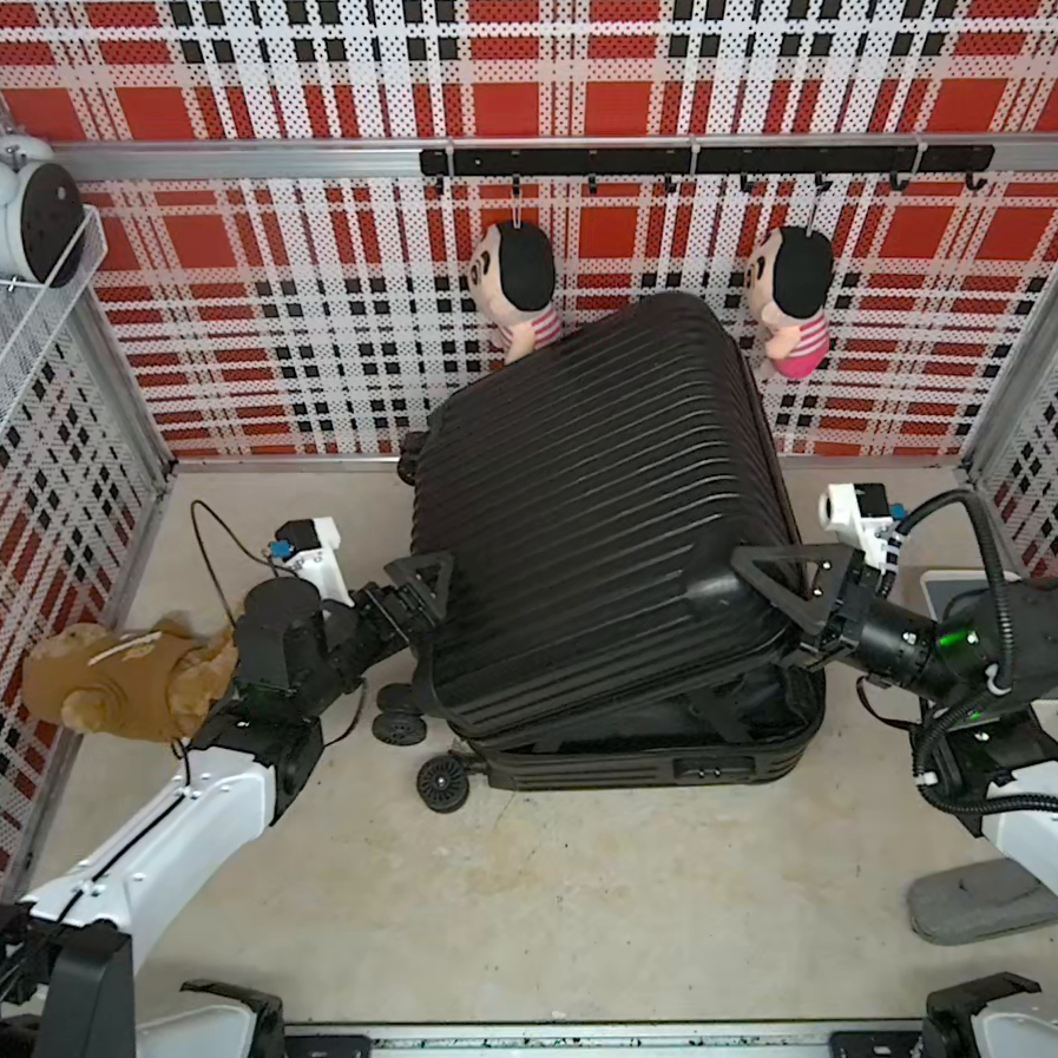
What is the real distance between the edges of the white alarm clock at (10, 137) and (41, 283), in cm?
13.2
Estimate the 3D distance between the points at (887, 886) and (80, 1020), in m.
0.739
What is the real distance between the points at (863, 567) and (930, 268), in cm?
60.6
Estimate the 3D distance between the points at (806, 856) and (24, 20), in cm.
112.1
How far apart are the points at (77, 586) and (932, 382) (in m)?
1.158
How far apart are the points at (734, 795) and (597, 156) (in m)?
0.686
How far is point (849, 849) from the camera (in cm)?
89.0
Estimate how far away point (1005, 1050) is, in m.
0.613
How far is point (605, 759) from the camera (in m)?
0.835
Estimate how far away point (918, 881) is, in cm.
86.0
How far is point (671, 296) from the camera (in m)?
0.862
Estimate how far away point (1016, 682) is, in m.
0.548
